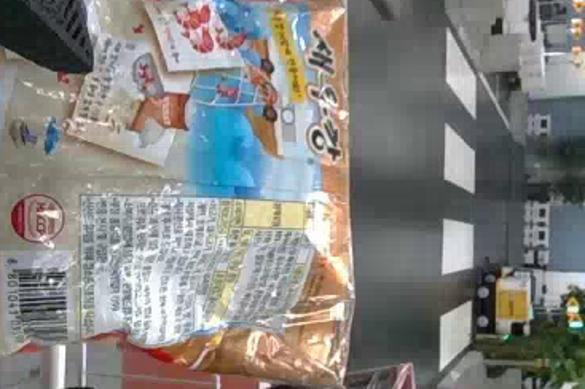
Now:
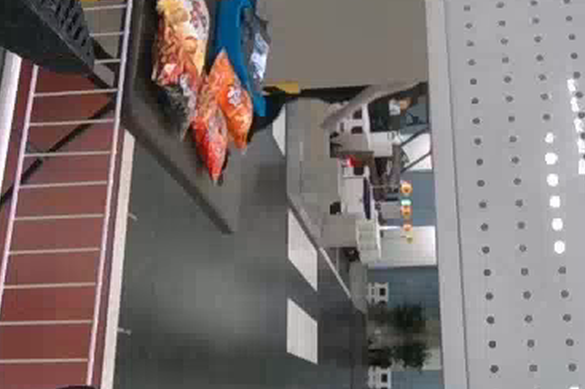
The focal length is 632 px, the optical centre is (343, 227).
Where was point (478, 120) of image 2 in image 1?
out of view
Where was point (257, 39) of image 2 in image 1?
out of view
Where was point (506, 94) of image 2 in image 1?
out of view
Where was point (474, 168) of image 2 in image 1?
out of view
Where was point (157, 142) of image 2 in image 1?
out of view
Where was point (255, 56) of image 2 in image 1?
out of view
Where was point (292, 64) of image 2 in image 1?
out of view
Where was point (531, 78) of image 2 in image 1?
out of view
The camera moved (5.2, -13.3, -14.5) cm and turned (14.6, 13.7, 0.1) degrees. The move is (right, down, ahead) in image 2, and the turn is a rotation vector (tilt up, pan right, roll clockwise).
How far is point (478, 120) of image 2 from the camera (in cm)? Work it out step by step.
Match in image 1: out of view, so can't triangulate
Depth ≈ 45.8 cm
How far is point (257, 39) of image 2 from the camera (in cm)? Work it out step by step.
Match in image 1: out of view, so can't triangulate
Depth ≈ 185.5 cm
